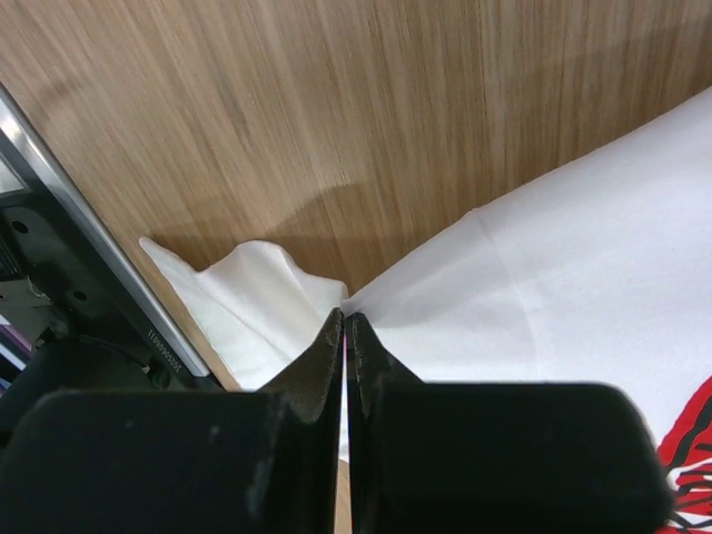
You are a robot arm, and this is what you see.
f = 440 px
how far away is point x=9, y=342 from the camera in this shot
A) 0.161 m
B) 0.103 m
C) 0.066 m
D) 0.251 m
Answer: D)
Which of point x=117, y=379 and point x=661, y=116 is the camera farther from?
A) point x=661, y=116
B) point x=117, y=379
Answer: B)
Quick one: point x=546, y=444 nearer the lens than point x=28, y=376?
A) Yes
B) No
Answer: A)
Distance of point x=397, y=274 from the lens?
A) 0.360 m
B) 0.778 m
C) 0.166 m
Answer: C)
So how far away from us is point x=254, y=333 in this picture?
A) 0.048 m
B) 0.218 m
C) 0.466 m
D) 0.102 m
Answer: B)
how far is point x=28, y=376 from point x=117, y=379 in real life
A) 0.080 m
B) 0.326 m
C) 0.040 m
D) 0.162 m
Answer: C)
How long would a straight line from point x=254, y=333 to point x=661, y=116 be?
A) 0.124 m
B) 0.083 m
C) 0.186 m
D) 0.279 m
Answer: C)
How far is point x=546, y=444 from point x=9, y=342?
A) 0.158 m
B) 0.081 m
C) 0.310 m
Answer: C)
